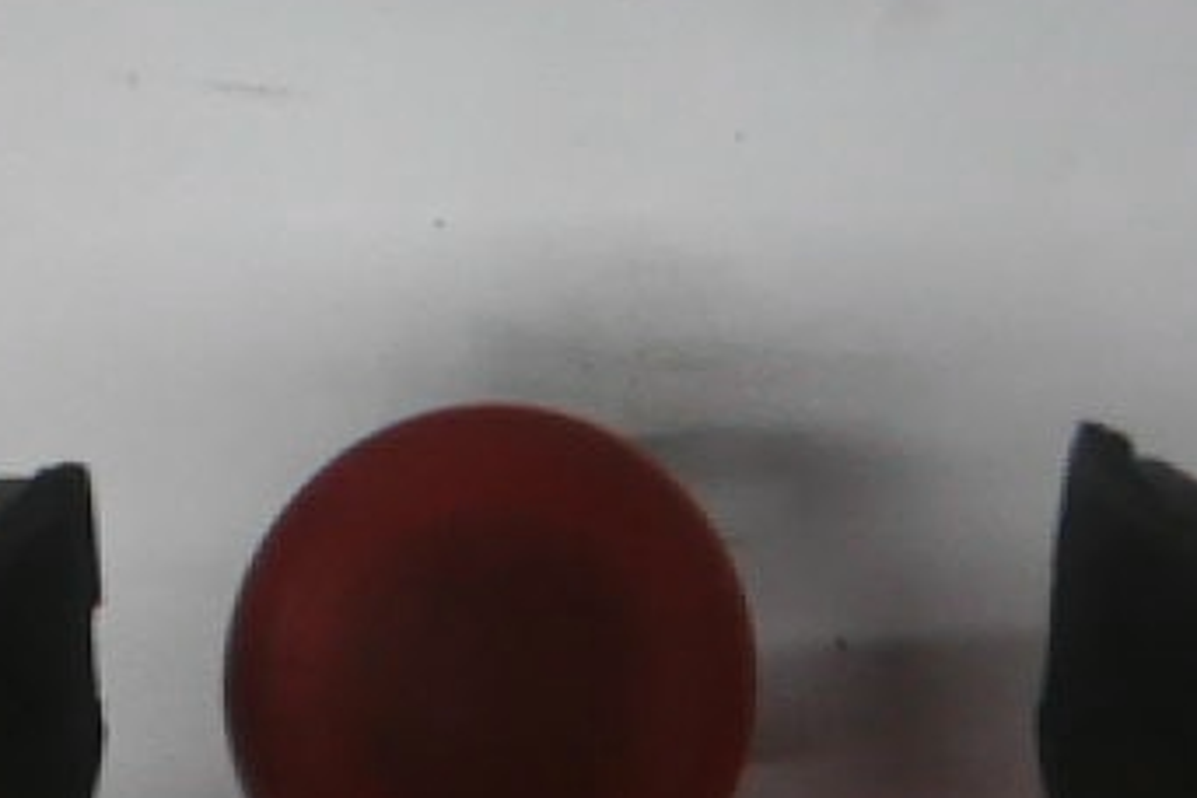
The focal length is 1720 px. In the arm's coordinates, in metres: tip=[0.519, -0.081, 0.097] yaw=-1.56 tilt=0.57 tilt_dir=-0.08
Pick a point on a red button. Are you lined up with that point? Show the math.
Red button: pixel (491, 642)
Going straight down, the gripper lands at: (562, 680)
Gap right in the image: about -0.005 m
Gap up in the image: about 0.003 m
Image right, in the arm's axes = (cos(yaw), sin(yaw)) = (cos(-1.56), sin(-1.56)) = (0.011, -1.000)
Image up, in the arm's axes = (-sin(yaw), cos(yaw)) = (1.000, 0.011)
Move = gap right * image right + gap up * image up = -0.005 * (0.011, -1.000) + 0.003 * (1.000, 0.011) = (0.003, 0.005) m
Goal = tip + move = (0.519, -0.081) + (0.003, 0.005) = (0.522, -0.076) m
Distance to move = sqrt(0.003^2 + 0.005^2) = 0.006 m
Lined up (within 0.02 m)? 0.006 < 0.02, so yes
